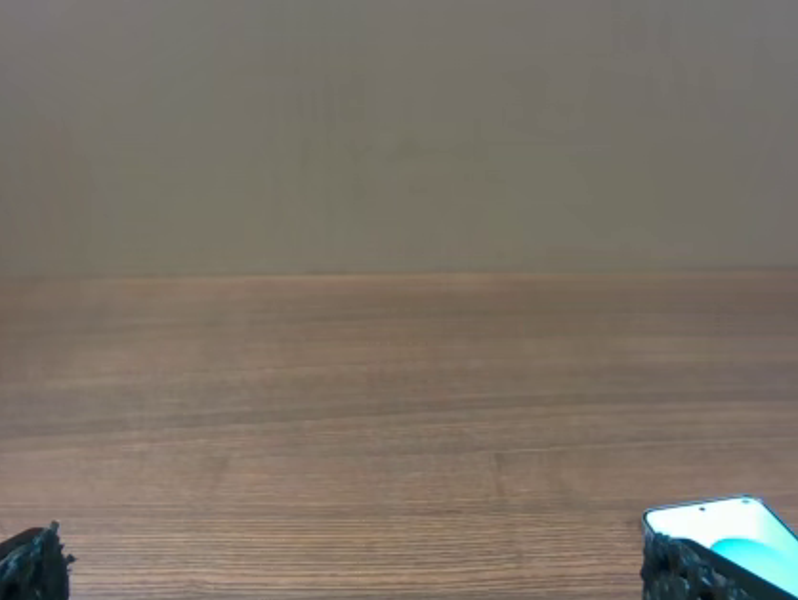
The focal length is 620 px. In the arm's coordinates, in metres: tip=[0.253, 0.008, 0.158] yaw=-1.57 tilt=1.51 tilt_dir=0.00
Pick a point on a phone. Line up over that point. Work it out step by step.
Phone: pixel (734, 524)
Spot straight below the gripper: below the picture
Error right in the picture ≈ 0.189 m
Error up in the picture ≈ 0.166 m
Picture right, in the arm's axes = (cos(yaw), sin(yaw)) = (cos(-1.57), sin(-1.57)) = (0.001, -1.000)
Picture up, in the arm's axes = (-sin(yaw), cos(yaw)) = (1.000, 0.001)
Move = error right × picture right + error up × picture up = 0.189 × (0.001, -1.000) + 0.166 × (1.000, 0.001) = (0.166, -0.189) m
Goal = tip + move = (0.253, 0.008) + (0.166, -0.189) = (0.419, -0.181) m
Length of the move = √(0.166² + (-0.189)²) = 0.252 m
Lined up already (within 0.02 m)? 0.252 ≥ 0.02, so no
